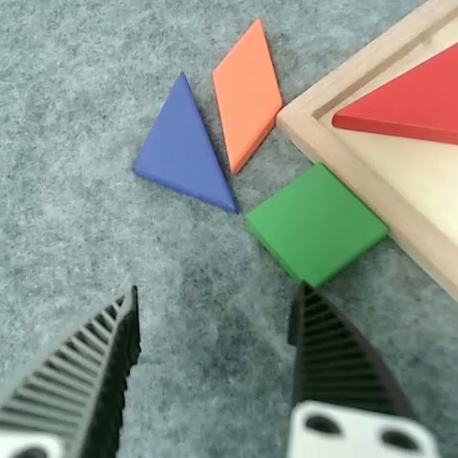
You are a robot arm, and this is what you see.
Sweeping across the image from its left edge, which of the green square near (315, 226) or the purple-blue triangle near (177, 157) would the gripper draw level with first?
the purple-blue triangle

Sorting the red triangle near (438, 102) and the purple-blue triangle near (177, 157) by pixel x in ascending order, which comes first, the red triangle near (438, 102) or the purple-blue triangle near (177, 157)?
the purple-blue triangle

Which of the two gets the smaller horizontal pixel coordinate, the red triangle near (438, 102) or the green square near (315, 226)?
the green square

